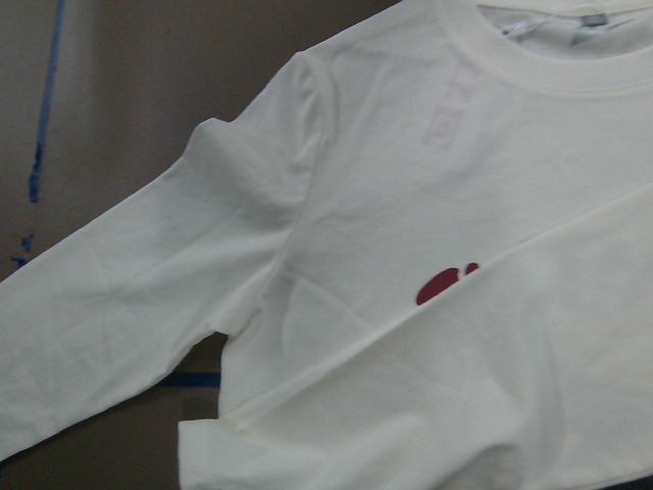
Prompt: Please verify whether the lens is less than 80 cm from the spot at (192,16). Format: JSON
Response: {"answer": true}

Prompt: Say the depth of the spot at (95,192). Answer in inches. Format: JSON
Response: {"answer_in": 15.2}

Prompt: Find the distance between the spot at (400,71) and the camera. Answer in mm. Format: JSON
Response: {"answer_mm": 335}

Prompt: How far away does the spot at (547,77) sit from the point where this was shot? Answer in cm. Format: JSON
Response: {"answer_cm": 30.7}

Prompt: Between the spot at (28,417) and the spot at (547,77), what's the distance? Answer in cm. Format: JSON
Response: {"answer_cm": 44.7}

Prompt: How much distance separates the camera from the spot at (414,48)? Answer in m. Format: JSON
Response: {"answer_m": 0.336}

